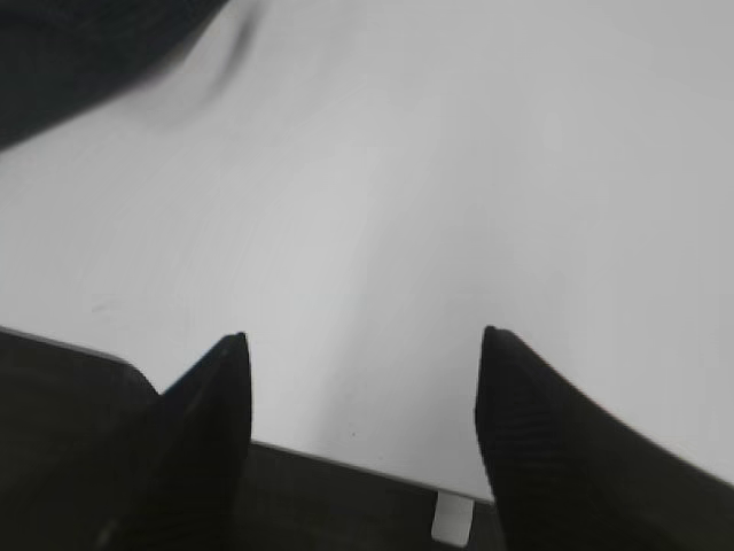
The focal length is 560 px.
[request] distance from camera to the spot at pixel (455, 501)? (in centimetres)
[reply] 29.9 cm
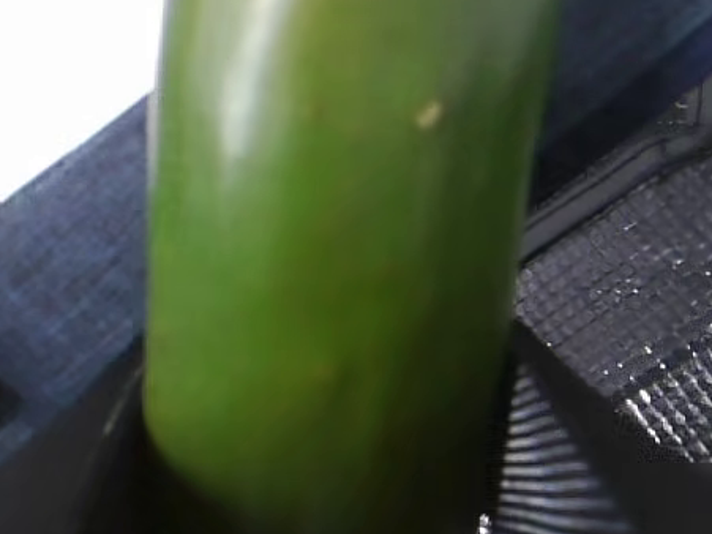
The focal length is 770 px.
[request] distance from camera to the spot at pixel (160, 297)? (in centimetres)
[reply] 8.7 cm
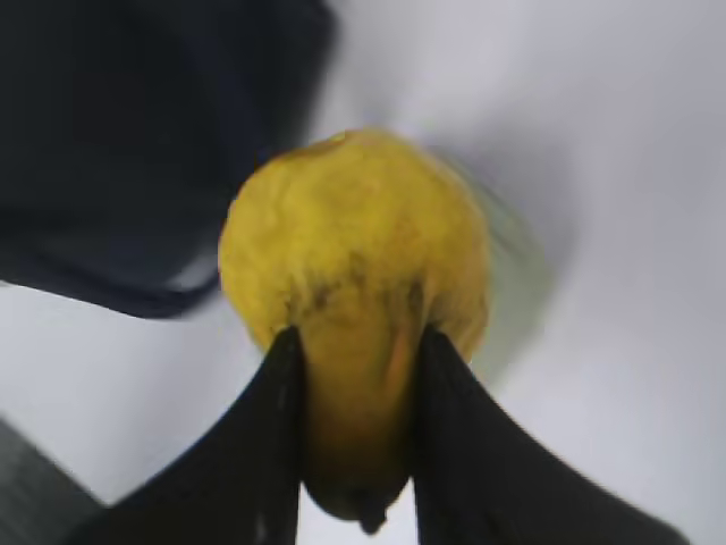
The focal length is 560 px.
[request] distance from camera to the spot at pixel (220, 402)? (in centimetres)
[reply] 36.8 cm
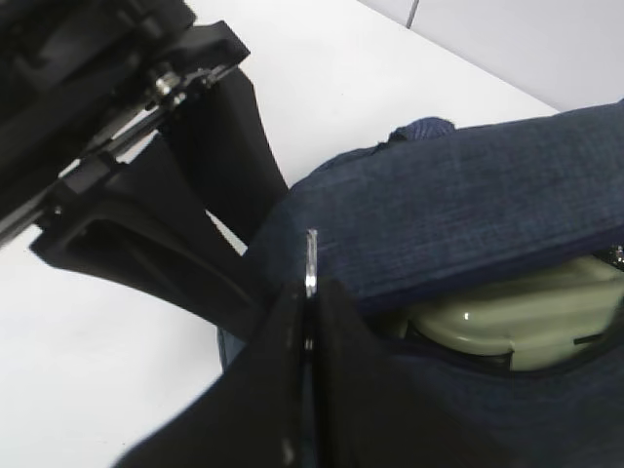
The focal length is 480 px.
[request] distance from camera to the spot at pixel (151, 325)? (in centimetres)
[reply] 32.4 cm
